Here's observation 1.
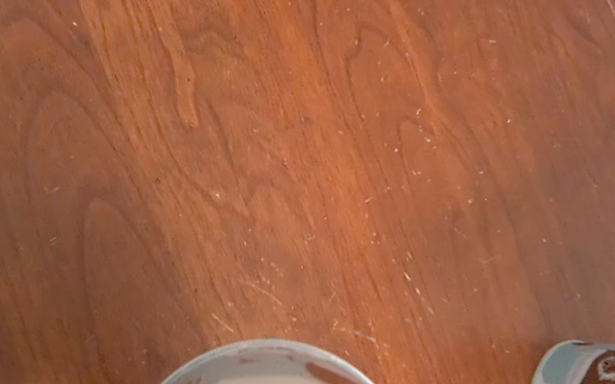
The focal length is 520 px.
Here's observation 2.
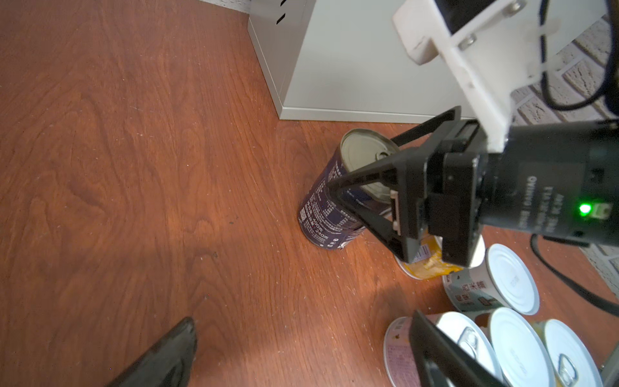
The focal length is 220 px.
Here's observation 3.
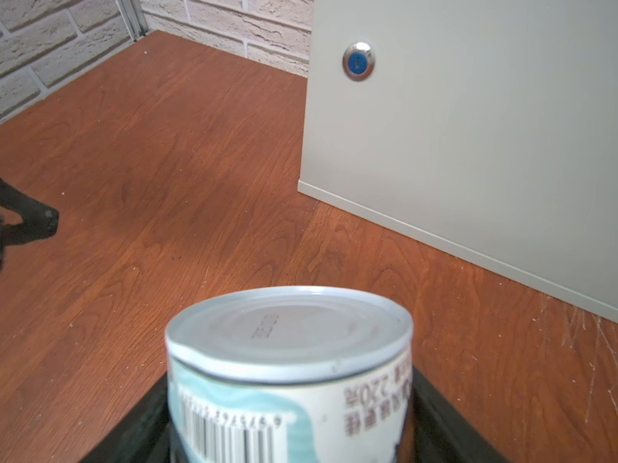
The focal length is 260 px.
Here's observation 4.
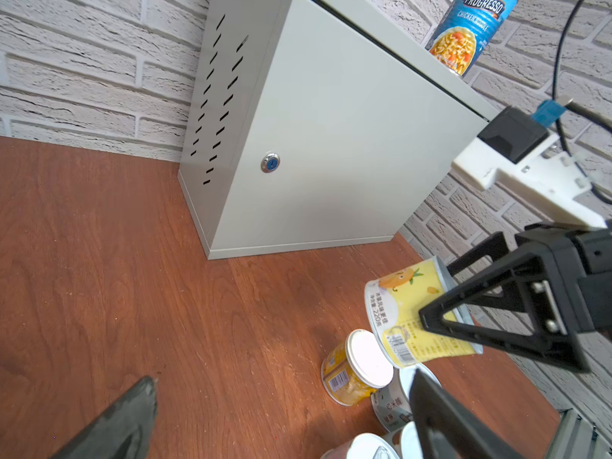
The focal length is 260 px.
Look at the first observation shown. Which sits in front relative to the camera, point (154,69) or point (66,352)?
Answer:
point (66,352)
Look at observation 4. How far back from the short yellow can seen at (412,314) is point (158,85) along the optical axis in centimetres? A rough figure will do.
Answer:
26cm
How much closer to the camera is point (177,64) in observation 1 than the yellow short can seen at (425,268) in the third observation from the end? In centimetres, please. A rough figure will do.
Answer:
5cm
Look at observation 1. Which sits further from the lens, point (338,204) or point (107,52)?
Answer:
point (338,204)
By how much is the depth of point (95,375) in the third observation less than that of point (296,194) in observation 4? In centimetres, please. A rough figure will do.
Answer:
18cm
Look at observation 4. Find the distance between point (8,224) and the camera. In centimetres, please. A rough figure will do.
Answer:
29cm
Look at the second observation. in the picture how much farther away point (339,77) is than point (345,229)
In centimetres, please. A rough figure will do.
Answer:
8cm
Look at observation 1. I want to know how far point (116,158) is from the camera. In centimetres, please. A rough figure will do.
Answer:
18cm
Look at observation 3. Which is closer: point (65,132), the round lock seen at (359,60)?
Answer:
the round lock seen at (359,60)
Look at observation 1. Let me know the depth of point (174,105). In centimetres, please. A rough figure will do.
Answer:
20cm
